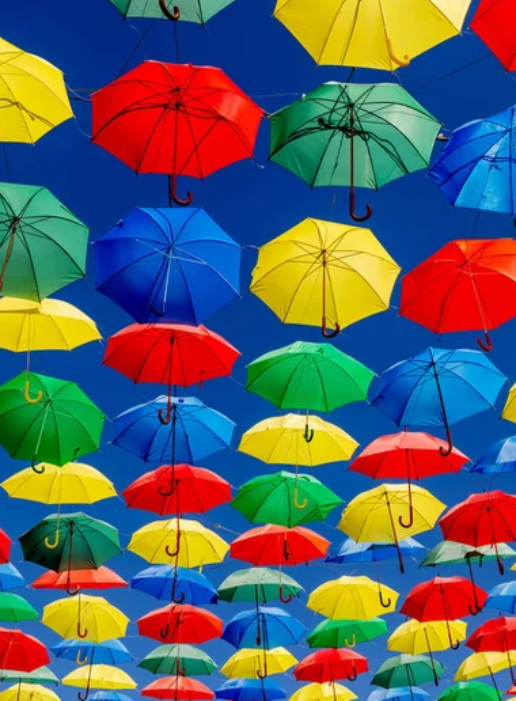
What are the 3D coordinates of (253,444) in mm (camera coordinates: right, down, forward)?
(-70, 1401, 13800)

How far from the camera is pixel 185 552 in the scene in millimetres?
15764

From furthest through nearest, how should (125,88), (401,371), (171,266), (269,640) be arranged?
(269,640)
(401,371)
(171,266)
(125,88)

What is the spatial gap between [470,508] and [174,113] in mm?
8271

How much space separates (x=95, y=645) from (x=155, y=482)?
6156 mm

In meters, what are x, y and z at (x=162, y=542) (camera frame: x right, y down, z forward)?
(-1.59, 3.18, 15.45)

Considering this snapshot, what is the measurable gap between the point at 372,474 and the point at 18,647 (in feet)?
27.4

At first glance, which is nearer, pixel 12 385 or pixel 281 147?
pixel 281 147

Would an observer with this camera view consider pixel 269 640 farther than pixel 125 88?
Yes

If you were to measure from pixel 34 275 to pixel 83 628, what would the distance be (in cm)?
907

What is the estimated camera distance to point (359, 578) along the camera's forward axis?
54.9ft

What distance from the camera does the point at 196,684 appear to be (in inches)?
749

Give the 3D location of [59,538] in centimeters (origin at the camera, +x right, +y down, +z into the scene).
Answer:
(-328, 310, 1538)

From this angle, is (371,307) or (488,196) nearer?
(488,196)

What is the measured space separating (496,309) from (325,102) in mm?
3823

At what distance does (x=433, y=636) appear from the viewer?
58.1ft

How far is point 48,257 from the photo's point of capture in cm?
1005

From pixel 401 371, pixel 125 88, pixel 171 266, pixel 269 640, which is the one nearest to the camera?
pixel 125 88

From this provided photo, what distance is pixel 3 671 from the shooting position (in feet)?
61.4

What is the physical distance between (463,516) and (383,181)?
262 inches

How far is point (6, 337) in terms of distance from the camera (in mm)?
12061

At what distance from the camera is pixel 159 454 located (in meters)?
13.7

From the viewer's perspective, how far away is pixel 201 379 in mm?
12194
